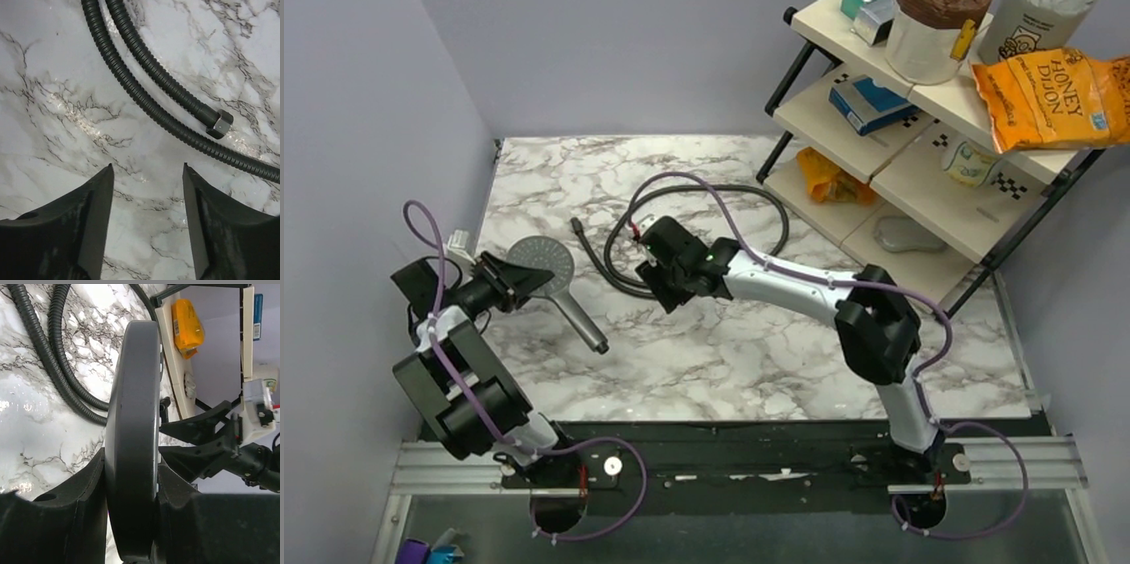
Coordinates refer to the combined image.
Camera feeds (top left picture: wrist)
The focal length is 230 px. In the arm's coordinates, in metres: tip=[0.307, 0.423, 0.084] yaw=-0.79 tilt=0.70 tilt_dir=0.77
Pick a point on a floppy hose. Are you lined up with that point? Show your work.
Floppy hose: at (144, 64)
Going straight down, the gripper lands at: (150, 150)
Gap right in the image ≈ -0.003 m
Gap up in the image ≈ 0.075 m
Image right, in the arm's axes = (cos(yaw), sin(yaw)) = (cos(-0.79), sin(-0.79)) = (0.704, -0.710)
Image up, in the arm's axes = (-sin(yaw), cos(yaw)) = (0.710, 0.704)
Move = gap right × image right + gap up × image up = -0.003 × (0.704, -0.710) + 0.075 × (0.710, 0.704) = (0.051, 0.055) m
Target = tip + move = (0.307, 0.423) + (0.051, 0.055) = (0.358, 0.478) m
Distance to move = √(0.051² + 0.055²) = 0.075 m
Lined up (within 0.02 m)? 0.075 ≥ 0.02, so no
